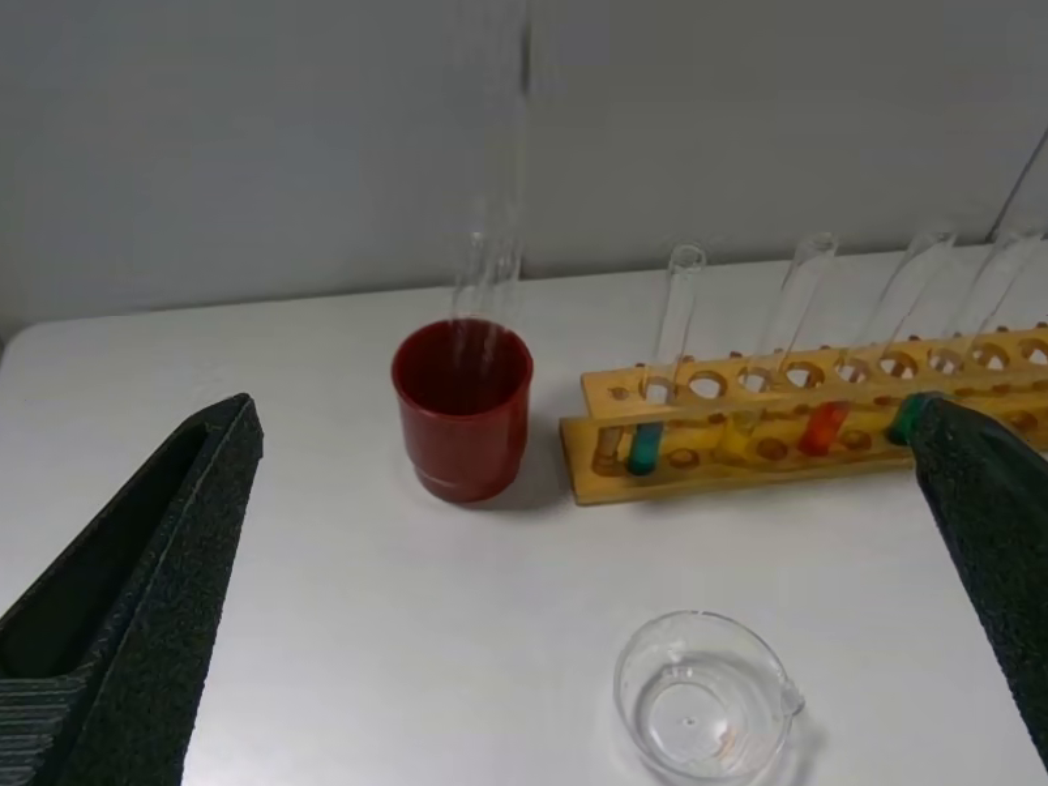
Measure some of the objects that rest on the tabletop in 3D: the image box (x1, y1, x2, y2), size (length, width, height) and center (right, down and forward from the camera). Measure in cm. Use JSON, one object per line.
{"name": "red cup", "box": [392, 319, 534, 503], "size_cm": [8.4, 8.0, 8.1], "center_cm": [-3.4, 1.5, 51.4]}

